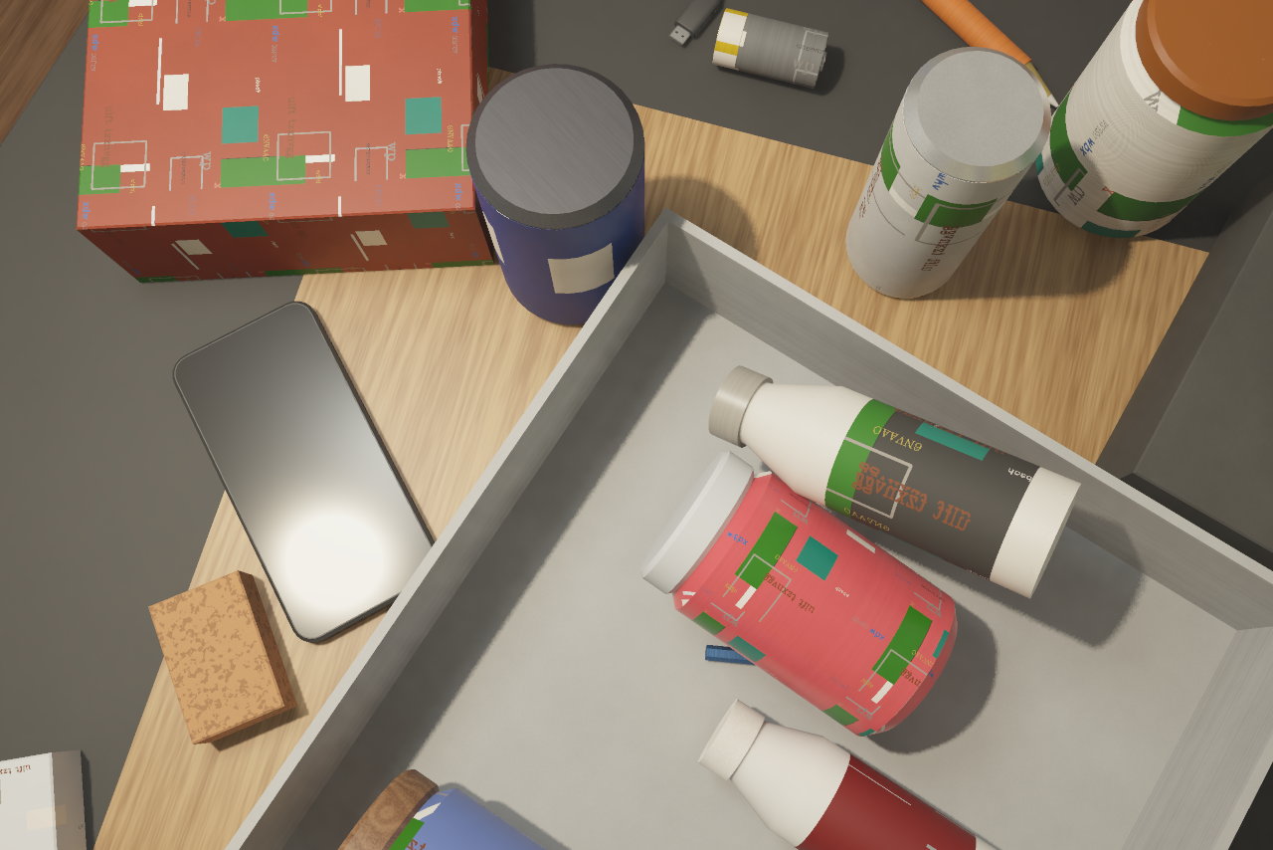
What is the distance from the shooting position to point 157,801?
0.502 m

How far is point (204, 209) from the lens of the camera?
19.34 inches

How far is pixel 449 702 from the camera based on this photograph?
19.98 inches

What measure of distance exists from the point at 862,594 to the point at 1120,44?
0.233 metres

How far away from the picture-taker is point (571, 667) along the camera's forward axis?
510 millimetres

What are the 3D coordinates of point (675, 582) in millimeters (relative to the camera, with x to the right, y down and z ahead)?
(15, 60, 453)

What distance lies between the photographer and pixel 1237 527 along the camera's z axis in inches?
18.14

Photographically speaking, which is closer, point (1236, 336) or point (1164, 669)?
point (1236, 336)

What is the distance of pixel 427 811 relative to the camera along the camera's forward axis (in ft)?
1.432

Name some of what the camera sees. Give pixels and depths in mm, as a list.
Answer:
- bottle (901, 475): 427 mm
- can (946, 168): 423 mm

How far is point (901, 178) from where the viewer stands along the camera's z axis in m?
0.450

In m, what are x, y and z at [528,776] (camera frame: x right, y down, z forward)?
(-0.045, 0.147, 0.501)

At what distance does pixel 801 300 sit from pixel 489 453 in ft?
0.518

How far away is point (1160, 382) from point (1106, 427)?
3.8 centimetres

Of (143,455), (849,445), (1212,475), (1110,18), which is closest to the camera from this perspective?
(849,445)

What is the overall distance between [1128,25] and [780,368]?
19.6cm

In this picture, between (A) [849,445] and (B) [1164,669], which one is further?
(B) [1164,669]

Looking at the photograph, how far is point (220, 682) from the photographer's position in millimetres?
492
